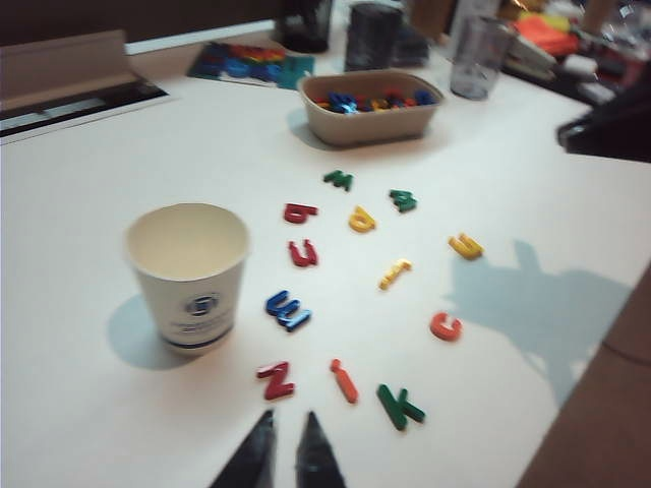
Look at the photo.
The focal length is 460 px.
- Depth-wise, which is further back, the spot at (52, 384) or the spot at (401, 258)?
= spot at (401, 258)
- I want to know how far the spot at (272, 291) is from the camera. Answer in inches. Digits only.
= 14.5
- Which object has the greater depth, the spot at (7, 406) or the spot at (439, 43)?
= spot at (439, 43)
- Give me the depth of the spot at (209, 171). Answer in inches. Digits only.
= 19.1
- Tell me how far into the scene the spot at (238, 110) sits, measured from the camera. Answer in inches. Digits only.
= 23.4
